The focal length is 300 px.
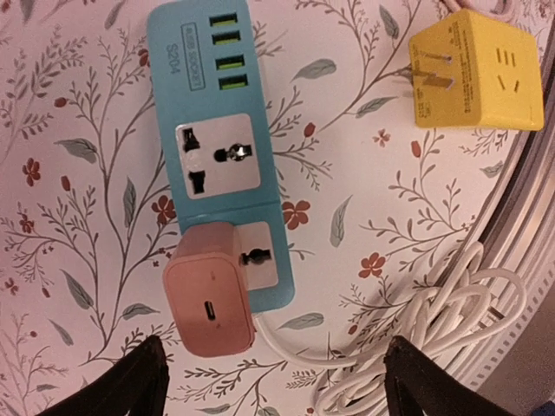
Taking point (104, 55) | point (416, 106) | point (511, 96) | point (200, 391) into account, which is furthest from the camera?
point (200, 391)

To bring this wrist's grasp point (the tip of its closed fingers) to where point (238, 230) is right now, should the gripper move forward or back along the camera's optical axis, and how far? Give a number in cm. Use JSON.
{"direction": "forward", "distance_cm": 4.2}

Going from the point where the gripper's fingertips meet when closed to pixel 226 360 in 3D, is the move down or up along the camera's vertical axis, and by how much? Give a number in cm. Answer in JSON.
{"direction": "down", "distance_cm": 5.6}

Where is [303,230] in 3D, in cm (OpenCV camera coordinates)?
(1.6, 1.5, 17.1)

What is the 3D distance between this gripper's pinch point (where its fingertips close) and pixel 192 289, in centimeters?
3.7

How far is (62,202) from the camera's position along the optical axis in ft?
0.491

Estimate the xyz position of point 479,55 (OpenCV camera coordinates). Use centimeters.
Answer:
(9.4, -6.8, 10.3)

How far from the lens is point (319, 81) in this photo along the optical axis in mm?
155

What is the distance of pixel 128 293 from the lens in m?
0.166

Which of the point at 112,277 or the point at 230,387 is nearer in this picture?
the point at 112,277

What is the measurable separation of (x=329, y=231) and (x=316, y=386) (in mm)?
126

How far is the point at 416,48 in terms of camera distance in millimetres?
149

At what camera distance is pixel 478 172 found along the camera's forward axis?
17.9 cm

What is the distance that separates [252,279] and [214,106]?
0.083m

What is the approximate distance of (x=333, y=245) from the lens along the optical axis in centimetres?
17.5

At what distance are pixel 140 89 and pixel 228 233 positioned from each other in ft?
0.320

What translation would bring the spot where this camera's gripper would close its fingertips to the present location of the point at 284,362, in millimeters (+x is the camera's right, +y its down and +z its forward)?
(6, 60, 96)

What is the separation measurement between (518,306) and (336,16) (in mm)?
223

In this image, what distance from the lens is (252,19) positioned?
144mm

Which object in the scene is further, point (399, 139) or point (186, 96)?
point (399, 139)

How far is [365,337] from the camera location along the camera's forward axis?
19.3 cm

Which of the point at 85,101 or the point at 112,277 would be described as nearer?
the point at 85,101

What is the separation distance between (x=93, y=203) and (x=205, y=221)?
3.11 inches

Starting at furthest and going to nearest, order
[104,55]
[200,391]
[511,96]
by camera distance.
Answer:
[200,391]
[104,55]
[511,96]

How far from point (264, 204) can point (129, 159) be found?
0.082 m

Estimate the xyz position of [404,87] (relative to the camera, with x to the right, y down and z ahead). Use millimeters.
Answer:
(80, -71, 161)

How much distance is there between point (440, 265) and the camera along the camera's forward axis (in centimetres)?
18.9
